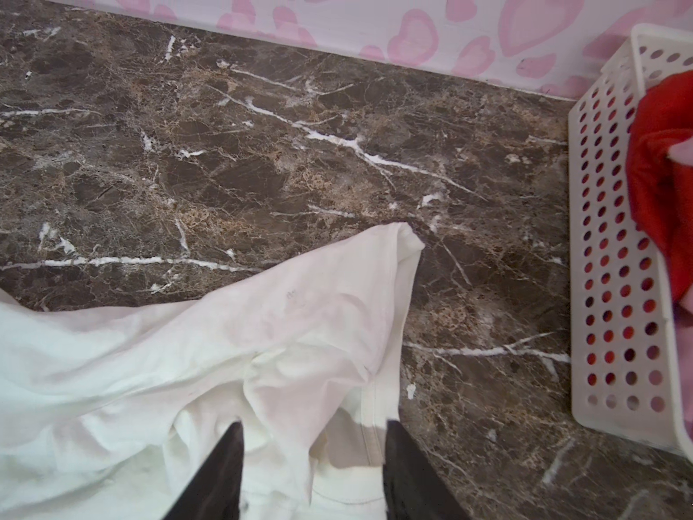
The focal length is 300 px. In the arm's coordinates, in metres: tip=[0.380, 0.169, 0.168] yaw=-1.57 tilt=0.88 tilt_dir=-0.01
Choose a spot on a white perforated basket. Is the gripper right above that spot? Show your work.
White perforated basket: pixel (627, 396)
Spot straight below the gripper: (312, 425)
Gap right in the picture: about 0.210 m
Gap up in the picture: about 0.017 m
Picture right, in the arm's axes = (cos(yaw), sin(yaw)) = (cos(-1.57), sin(-1.57)) = (0.001, -1.000)
Picture up, in the arm's axes = (-sin(yaw), cos(yaw)) = (1.000, 0.001)
Move = gap right * picture right + gap up * picture up = 0.210 * (0.001, -1.000) + 0.017 * (1.000, 0.001) = (0.017, -0.210) m
Goal = tip + move = (0.380, 0.169) + (0.017, -0.210) = (0.397, -0.041) m
Length of the move = sqrt(0.017^2 + (-0.210)^2) = 0.211 m
Lined up (within 0.02 m)? 0.211 >= 0.02, so no
